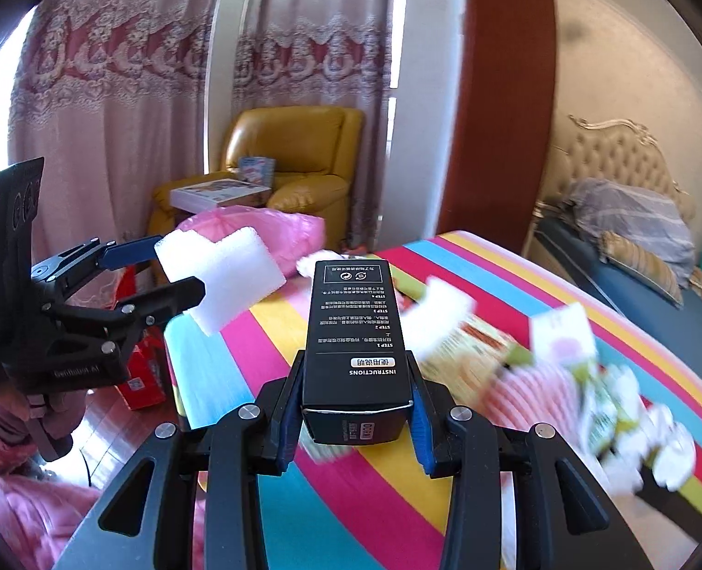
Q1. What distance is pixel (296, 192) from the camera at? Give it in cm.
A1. about 99.9 cm

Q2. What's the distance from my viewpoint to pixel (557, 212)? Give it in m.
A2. about 1.477 m

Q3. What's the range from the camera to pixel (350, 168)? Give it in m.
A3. about 1.504 m

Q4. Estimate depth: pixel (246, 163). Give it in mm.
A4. about 1313 mm

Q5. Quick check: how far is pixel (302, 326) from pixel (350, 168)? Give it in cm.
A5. about 139.9 cm

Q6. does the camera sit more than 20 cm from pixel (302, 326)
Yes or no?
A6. yes

